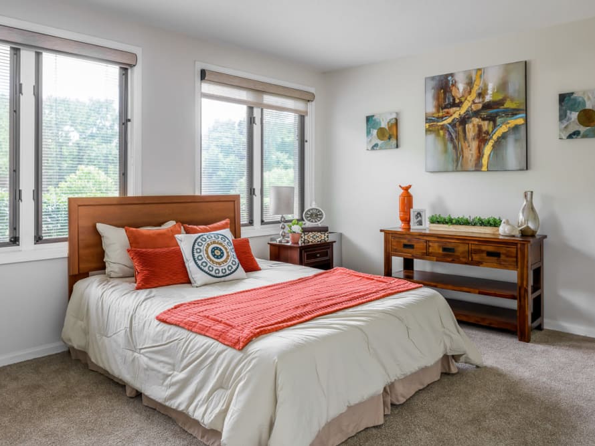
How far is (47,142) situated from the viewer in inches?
132

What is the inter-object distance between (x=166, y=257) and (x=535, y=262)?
9.62ft

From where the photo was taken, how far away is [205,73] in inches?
165

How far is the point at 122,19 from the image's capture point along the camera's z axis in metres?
3.66

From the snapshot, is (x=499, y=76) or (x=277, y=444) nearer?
(x=277, y=444)

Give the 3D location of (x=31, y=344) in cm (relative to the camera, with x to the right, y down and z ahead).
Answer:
(-190, 87, 329)

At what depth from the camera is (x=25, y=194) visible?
325 cm

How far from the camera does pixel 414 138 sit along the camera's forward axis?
186 inches

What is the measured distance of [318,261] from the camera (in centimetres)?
472

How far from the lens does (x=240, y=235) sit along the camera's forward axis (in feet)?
14.5

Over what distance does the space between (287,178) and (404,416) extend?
10.6ft

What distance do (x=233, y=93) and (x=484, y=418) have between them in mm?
3471

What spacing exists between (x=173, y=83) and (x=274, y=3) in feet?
3.80

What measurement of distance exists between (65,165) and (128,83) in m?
0.85

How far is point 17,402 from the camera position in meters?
2.62

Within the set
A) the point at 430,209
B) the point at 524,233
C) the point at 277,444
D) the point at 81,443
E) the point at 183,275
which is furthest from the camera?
the point at 430,209

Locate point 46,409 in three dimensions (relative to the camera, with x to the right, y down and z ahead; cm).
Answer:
(-138, 103, 254)

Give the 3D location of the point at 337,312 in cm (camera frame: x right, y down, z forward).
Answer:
(22, 49, 251)

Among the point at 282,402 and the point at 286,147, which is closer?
the point at 282,402

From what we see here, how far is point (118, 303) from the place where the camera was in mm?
2806

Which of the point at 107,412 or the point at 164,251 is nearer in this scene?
the point at 107,412

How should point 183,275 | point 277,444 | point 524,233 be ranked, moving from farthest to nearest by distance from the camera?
1. point 524,233
2. point 183,275
3. point 277,444

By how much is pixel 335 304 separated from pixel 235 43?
2.89 metres
